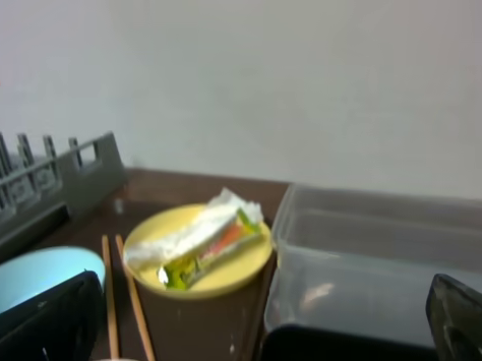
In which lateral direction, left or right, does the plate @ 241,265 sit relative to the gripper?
left
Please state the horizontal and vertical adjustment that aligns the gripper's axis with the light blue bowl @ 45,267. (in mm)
left 228 mm / down 155 mm
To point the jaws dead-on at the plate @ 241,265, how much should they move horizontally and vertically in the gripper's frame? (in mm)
left 25 mm / down 190 mm
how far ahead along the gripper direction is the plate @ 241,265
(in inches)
approximately 9.9 in
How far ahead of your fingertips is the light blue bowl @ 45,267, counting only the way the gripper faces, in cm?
approximately 20.2 cm
